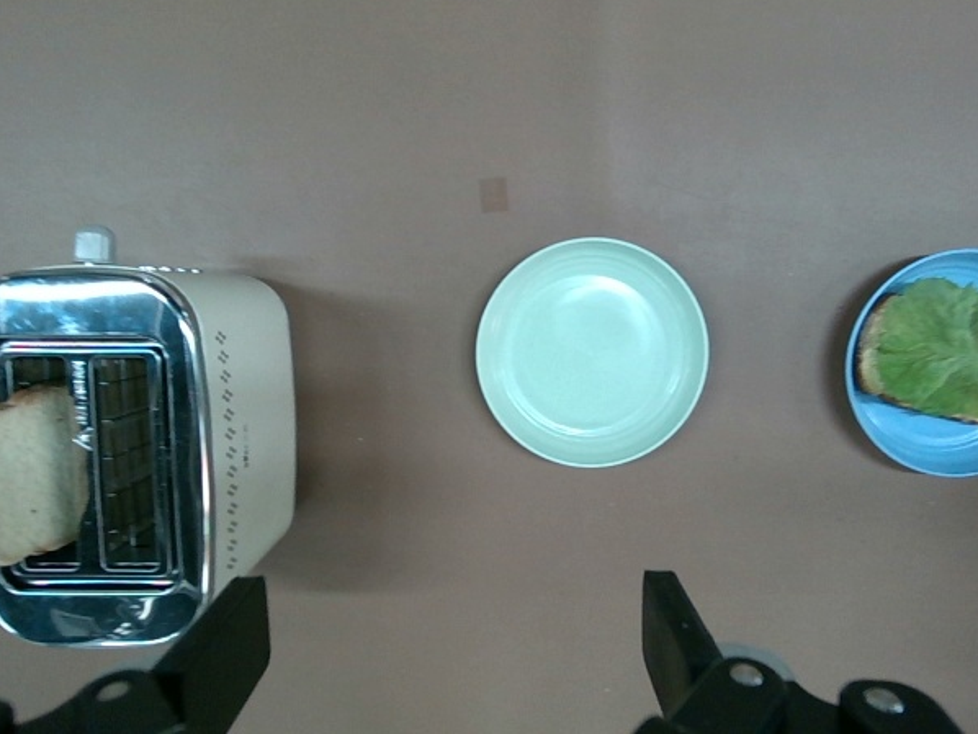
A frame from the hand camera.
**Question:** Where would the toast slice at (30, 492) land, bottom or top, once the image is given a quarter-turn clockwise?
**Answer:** top

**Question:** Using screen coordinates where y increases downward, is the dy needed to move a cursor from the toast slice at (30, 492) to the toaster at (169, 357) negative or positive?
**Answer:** negative

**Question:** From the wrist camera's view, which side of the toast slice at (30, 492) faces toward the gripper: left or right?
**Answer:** right

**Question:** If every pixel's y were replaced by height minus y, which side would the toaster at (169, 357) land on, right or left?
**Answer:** left

